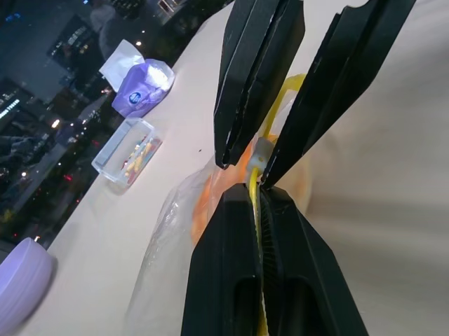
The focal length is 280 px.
Is the crinkly bag seen at [147, 83]'s width under 16cm?
Yes.
wondering how long the crinkly bag seen at [147, 83] is
(Unit: cm)
13.8cm.
What's the camera depth reading for the crinkly bag seen at [147, 83]? (Unit: cm)
53.8cm.
